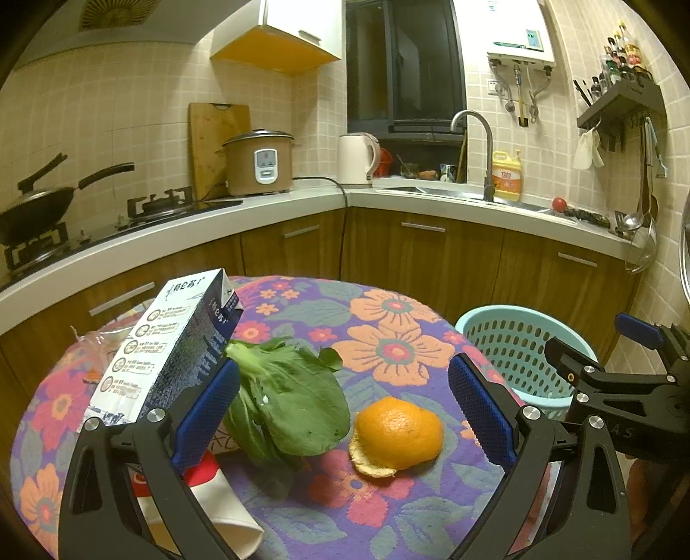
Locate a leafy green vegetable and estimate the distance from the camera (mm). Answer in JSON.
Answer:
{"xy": [288, 396], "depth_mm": 128}

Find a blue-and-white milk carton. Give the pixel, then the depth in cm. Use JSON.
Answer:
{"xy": [172, 345], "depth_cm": 10.7}

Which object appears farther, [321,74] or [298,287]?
[321,74]

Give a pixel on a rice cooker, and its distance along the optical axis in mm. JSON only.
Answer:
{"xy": [258, 162], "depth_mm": 790}

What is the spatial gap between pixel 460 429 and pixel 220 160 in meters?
1.173

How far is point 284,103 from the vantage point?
1160 millimetres

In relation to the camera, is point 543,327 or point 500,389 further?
point 543,327

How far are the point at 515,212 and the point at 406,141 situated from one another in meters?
0.888

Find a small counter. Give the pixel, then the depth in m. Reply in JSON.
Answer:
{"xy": [424, 206], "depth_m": 0.748}

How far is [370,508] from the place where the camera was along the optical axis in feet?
0.402

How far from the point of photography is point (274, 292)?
394 mm

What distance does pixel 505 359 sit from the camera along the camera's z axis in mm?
470

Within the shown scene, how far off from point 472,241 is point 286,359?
28.38 inches

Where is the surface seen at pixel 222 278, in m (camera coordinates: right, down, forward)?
(-0.078, -0.005, 0.157)

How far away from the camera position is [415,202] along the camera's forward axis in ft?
2.487

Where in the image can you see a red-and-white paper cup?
[224,508]

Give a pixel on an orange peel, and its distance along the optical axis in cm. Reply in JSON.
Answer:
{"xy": [396, 433], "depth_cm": 14.5}

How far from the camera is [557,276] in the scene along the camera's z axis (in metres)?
0.588

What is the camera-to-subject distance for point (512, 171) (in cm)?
92.5

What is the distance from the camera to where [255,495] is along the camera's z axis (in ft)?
0.420

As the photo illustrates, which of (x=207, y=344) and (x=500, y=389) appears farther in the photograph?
(x=207, y=344)

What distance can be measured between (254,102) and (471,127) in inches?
41.79

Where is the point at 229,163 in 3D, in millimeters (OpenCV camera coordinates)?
(-417, -442, 823)
